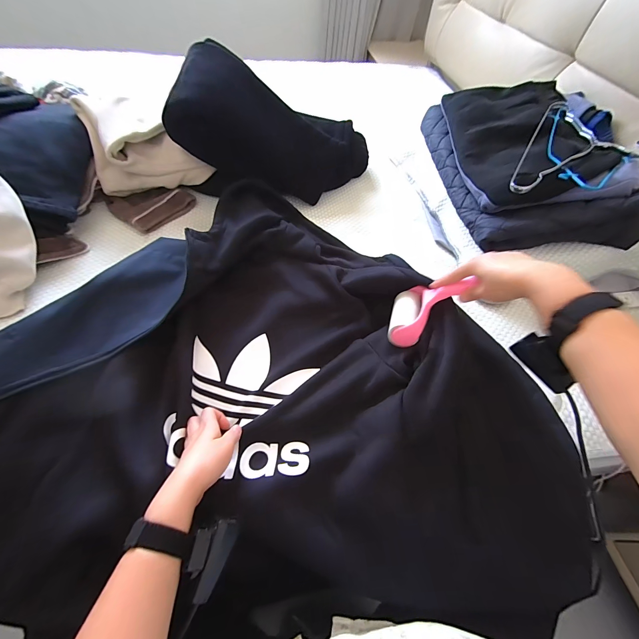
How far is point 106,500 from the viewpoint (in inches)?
16.03

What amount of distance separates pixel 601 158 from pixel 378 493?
2.460 feet

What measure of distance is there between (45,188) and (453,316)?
82.3 cm

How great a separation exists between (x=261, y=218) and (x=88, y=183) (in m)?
0.431

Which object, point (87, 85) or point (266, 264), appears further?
point (87, 85)

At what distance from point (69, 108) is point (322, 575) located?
107.3 centimetres

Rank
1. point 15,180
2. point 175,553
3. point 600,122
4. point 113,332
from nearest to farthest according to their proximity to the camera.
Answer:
1. point 175,553
2. point 113,332
3. point 15,180
4. point 600,122

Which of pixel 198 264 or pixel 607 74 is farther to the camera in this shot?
pixel 607 74

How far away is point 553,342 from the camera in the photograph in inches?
12.90

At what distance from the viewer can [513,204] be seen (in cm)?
60.6

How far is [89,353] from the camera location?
0.482 metres

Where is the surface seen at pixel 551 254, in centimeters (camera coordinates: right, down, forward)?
(48.0, -13.5, 62.9)

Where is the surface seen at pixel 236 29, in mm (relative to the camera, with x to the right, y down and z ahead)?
(-431, -1508, 1575)

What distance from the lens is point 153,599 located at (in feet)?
0.882

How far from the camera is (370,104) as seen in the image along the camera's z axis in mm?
1229

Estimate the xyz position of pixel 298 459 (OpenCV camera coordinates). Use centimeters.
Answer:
(-3.0, 19.9, 43.0)

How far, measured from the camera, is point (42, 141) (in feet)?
2.085

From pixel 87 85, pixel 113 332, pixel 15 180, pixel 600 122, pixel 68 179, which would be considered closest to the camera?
pixel 113 332

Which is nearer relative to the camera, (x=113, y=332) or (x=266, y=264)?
(x=113, y=332)

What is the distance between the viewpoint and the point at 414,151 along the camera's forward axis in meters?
0.948

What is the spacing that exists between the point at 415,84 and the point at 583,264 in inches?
44.65

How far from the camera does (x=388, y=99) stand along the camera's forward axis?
124.2cm

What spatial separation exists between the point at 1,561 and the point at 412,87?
1765 mm
